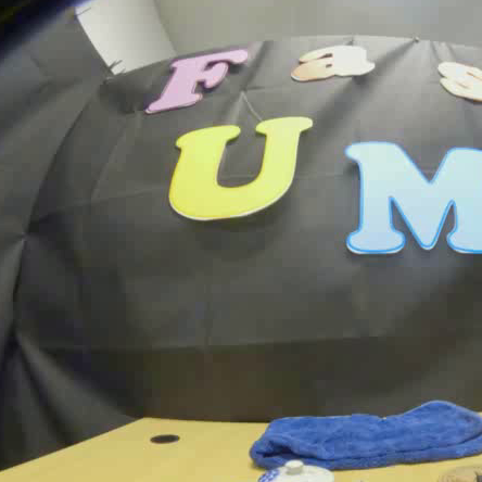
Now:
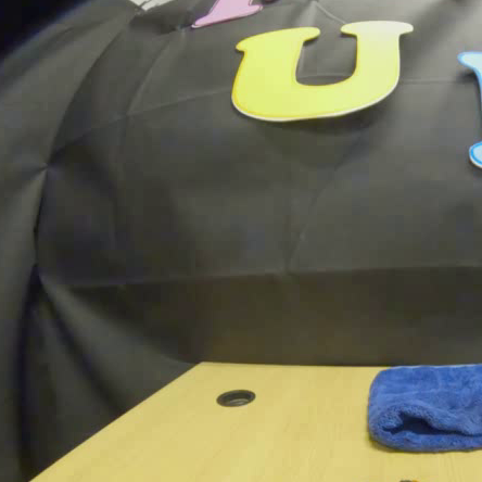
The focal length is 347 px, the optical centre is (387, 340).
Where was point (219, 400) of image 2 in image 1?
[151, 439]
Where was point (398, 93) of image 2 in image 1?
[297, 188]
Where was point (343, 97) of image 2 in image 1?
[250, 198]
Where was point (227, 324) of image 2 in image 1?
[163, 385]
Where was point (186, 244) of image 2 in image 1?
[133, 319]
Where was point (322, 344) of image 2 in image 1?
[236, 403]
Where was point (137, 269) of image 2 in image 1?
[96, 336]
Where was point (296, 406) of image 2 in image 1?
[208, 445]
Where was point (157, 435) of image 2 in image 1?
[102, 458]
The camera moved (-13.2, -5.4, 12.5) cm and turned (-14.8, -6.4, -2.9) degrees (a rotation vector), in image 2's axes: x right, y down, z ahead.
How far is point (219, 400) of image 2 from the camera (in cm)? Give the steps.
Match in image 1: (151, 439)
Lens distortion: too large to triangulate
Depth ≈ 47.0 cm
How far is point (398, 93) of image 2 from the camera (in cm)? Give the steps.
Match in image 1: (297, 188)
Lens distortion: too large to triangulate
Depth ≈ 47.3 cm
